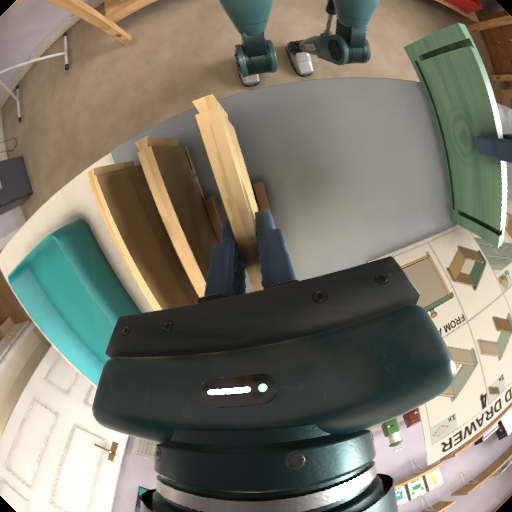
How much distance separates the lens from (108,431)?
2.469ft

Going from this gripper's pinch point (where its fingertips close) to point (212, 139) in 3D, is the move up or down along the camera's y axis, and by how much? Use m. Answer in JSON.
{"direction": "up", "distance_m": 0.038}

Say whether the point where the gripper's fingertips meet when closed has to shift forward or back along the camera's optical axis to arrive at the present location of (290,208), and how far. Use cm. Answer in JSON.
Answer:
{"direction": "forward", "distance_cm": 8.2}

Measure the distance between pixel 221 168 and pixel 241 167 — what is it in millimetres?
38

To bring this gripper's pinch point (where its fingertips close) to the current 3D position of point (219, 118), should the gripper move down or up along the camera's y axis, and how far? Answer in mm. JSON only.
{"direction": "up", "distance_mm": 48}

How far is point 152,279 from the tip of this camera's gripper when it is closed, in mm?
109

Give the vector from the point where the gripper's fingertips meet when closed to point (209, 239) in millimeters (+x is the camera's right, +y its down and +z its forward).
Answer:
(-43, 5, 60)

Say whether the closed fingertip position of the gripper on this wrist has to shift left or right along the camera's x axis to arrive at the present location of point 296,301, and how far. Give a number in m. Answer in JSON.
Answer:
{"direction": "right", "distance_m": 0.017}

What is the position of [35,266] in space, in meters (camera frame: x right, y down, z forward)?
(-0.470, 0.022, 0.273)

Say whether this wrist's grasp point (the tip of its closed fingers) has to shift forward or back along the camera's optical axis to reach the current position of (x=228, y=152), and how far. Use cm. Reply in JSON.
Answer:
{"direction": "back", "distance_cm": 5.3}

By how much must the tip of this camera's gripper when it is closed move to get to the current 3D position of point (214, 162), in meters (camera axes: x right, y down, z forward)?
(-0.017, -0.027, -0.050)

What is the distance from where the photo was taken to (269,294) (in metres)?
0.065

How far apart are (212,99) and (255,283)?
11.2 cm

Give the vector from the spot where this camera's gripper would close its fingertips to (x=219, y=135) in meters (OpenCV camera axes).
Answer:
(-0.014, -0.040, -0.057)

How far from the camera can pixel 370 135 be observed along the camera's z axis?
0.190m

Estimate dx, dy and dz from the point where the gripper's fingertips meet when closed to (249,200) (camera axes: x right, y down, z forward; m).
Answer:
(0.001, -0.014, -0.018)

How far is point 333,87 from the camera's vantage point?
16.7 cm

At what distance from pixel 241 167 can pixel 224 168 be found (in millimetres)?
38

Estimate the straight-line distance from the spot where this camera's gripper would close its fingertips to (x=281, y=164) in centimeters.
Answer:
10.1

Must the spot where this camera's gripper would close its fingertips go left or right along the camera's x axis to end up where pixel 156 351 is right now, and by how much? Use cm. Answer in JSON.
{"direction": "left", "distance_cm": 2.7}
